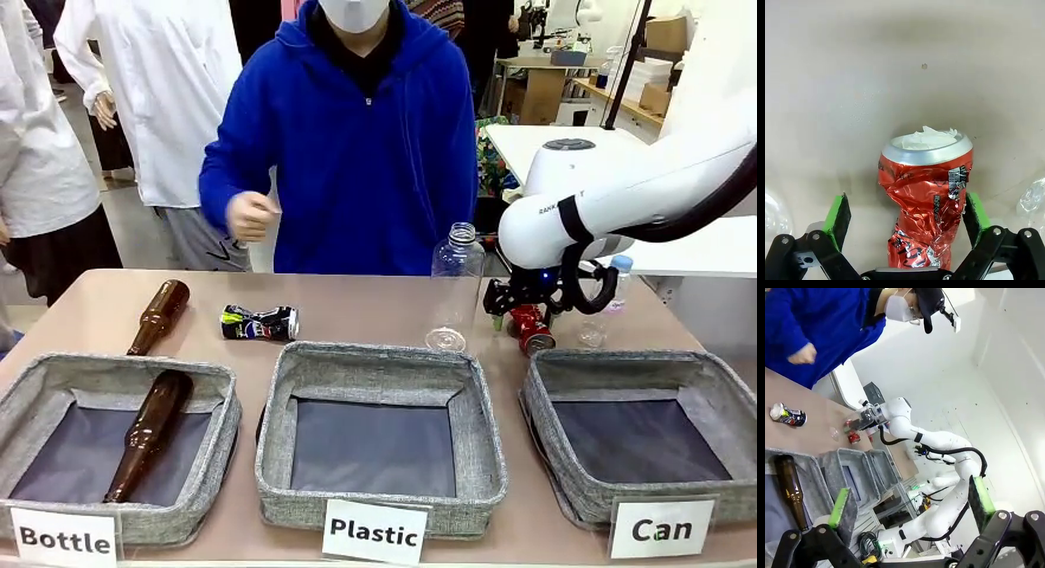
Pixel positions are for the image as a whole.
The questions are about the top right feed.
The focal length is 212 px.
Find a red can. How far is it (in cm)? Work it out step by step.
Pixel: (927, 198)
Opposite edges: (889, 196), (965, 198)
Apparent span = √((965 − 889)² + (198 − 196)²) = 76 px
Physical span ≈ 4.3 cm
Depth = focal length × physical span ÷ apparent span = 212 × 4.3 ÷ 76 = 12.0 cm
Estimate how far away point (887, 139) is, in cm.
14.8
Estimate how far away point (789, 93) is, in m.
0.133
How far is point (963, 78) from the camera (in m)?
0.134
